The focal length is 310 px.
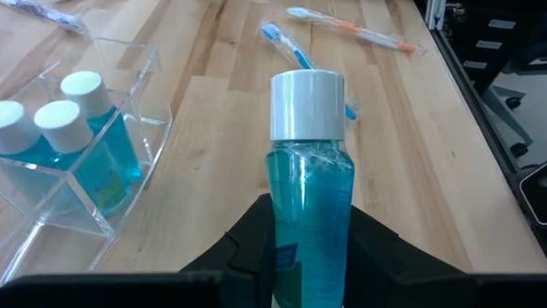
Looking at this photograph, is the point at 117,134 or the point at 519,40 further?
the point at 519,40

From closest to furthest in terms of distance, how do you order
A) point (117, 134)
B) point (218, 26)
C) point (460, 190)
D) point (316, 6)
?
point (117, 134), point (460, 190), point (218, 26), point (316, 6)

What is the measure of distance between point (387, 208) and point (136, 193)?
0.673ft

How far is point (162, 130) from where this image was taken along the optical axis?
0.290 m

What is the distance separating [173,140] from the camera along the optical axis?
0.284 metres

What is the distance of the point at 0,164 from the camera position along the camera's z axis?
0.167 m

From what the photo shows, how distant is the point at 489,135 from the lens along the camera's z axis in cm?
32.3

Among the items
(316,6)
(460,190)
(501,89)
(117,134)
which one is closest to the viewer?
(117,134)

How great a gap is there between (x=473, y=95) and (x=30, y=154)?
0.433 metres

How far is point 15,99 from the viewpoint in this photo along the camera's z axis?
0.972 ft

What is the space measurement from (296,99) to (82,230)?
0.213 meters

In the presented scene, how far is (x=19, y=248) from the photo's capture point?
8.26 inches

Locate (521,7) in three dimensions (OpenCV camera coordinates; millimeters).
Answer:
(434, -257, 533)

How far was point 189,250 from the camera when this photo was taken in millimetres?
219

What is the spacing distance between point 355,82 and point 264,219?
31.1cm

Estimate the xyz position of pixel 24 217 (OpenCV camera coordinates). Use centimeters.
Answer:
(-18.5, 4.7, 22.5)

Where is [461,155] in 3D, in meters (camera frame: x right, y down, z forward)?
(0.185, 0.002, 0.301)

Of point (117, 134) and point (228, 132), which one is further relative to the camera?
point (228, 132)

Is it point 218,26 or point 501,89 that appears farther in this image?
point 501,89

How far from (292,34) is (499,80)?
73.31 inches

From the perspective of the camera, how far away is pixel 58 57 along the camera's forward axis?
0.350 meters

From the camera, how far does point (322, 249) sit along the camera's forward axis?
3.13 inches

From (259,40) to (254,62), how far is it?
0.051 meters
